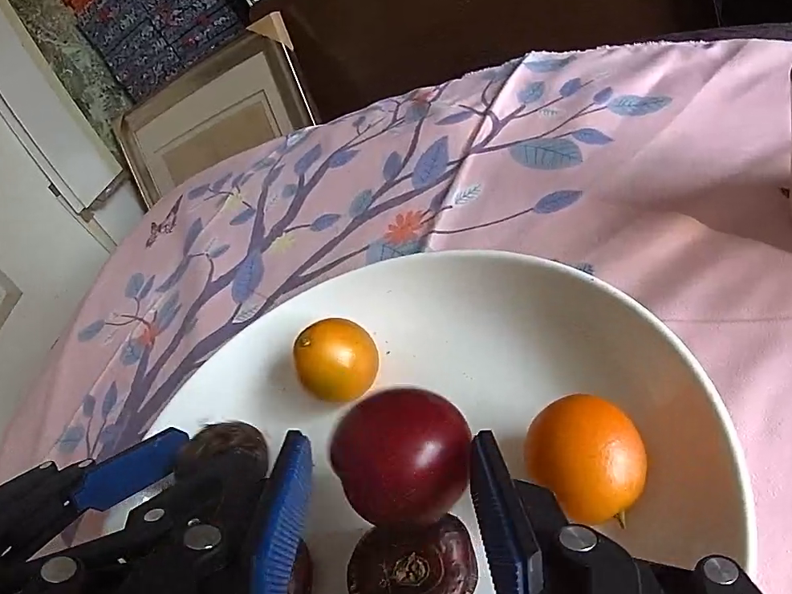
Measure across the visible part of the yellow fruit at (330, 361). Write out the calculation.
Actual size ~ 3.4 cm
Opposite edges: (296, 370), (376, 350)
Size in the image = sqrt((376 - 296)**2 + (370 - 350)**2) = 82 px
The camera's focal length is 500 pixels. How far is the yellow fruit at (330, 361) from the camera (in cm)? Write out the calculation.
Distance from the camera = focal length * actual size / size in the image = 500 * 3.4 / 82 = 20.7 cm
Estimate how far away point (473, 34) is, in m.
0.845
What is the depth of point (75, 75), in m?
1.114
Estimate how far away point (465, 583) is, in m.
0.131
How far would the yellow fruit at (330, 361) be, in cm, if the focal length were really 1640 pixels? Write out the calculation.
Distance from the camera = focal length * actual size / size in the image = 1640 * 3.4 / 82 = 68.0 cm
